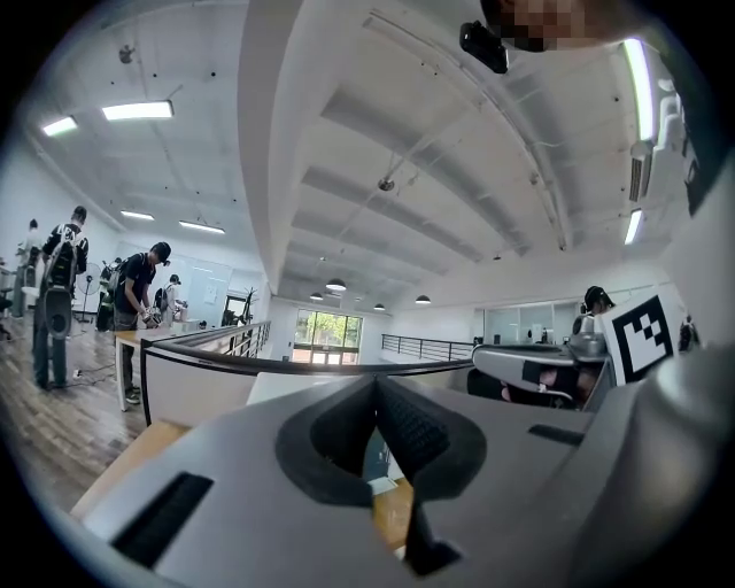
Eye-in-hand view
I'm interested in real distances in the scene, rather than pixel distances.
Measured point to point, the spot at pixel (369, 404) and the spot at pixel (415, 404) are 3.7 centimetres apart.
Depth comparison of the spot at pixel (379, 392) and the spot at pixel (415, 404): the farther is the spot at pixel (379, 392).
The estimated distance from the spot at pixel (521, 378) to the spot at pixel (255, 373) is 66.8 centimetres.
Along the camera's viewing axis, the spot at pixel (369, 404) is 9.8 centimetres out.
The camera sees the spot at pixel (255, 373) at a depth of 48.6 centimetres.
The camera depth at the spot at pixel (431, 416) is 6.3 centimetres.
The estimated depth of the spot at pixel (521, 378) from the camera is 12.0 centimetres.
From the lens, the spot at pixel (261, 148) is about 76.6 centimetres away.
